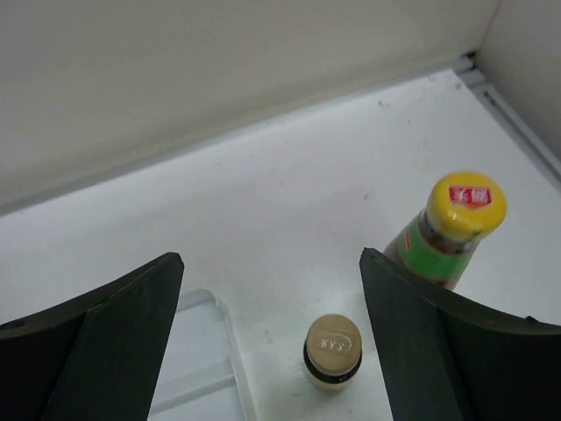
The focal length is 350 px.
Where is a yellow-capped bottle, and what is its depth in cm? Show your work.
Position in the image: (454, 224)
Edges: (425, 207), (477, 245)
Apparent span = sqrt((477 - 425)^2 + (245 - 207)^2) = 64 px
True span ≈ 3.0 cm
Depth = focal length * true span / apparent span = 350 * 3.0 / 64 = 16.4 cm
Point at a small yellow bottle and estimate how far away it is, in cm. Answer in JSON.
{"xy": [332, 351], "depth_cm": 17.5}
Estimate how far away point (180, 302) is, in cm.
33.4
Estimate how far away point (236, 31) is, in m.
0.352
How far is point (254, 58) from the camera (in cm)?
38.6
